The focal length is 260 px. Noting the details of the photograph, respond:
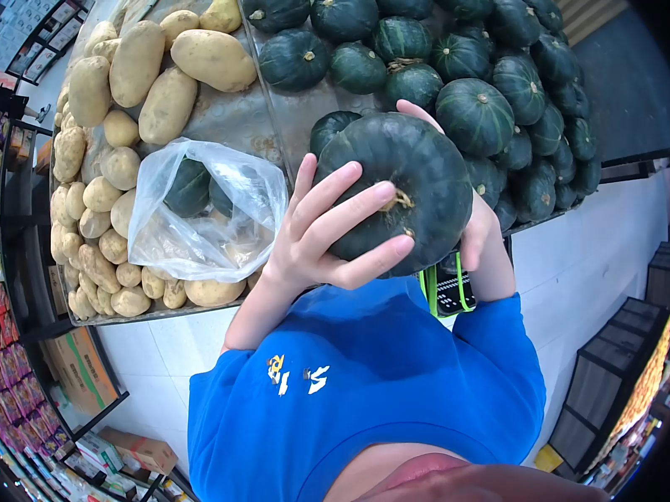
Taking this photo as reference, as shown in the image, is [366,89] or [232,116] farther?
[232,116]

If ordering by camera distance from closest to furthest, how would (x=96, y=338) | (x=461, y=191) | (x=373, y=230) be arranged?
(x=461, y=191), (x=373, y=230), (x=96, y=338)

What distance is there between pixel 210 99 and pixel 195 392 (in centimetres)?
43.8

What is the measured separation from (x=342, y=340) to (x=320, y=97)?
342 mm

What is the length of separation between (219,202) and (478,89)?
1.240ft

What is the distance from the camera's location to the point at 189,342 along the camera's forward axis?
1.50m

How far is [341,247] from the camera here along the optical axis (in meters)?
0.16

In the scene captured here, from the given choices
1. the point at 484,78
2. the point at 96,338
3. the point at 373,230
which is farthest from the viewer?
the point at 96,338

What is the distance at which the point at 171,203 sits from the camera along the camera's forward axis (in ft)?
0.99

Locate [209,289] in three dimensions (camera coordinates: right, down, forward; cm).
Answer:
(-21.0, 6.6, 39.3)

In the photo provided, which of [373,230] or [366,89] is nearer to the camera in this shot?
[373,230]

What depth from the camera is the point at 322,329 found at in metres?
0.28

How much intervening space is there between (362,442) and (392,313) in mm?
159

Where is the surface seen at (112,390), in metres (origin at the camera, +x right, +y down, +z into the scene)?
(-1.965, 1.312, 1.391)

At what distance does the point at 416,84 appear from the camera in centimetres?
27.8

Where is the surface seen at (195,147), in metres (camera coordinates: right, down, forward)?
(-0.135, -0.101, 0.208)

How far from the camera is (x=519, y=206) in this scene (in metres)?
0.39

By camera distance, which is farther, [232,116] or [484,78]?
[232,116]

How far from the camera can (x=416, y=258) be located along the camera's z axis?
0.14 metres

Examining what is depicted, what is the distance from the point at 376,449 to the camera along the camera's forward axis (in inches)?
5.93

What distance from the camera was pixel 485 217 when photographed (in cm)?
18.5

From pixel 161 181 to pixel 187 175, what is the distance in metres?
0.09

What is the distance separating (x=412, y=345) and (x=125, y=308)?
1.895 feet
